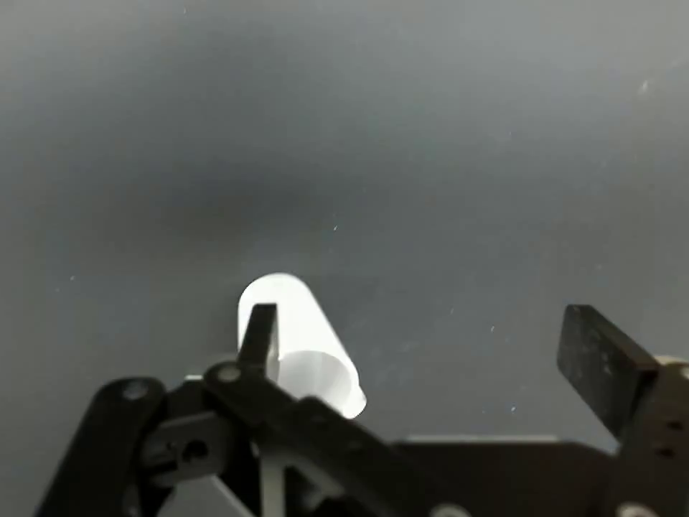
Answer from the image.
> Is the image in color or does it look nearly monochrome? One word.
Monochrome
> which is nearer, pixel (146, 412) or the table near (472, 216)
pixel (146, 412)
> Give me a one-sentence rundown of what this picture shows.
A black gripper is open over a dark grey surface, with a white cup-like object lying near its left finger.
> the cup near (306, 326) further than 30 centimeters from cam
yes
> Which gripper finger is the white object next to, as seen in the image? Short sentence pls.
It is next to the left finger.
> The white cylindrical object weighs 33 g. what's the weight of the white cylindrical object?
33 g
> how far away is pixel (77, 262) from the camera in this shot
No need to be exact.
43 centimeters
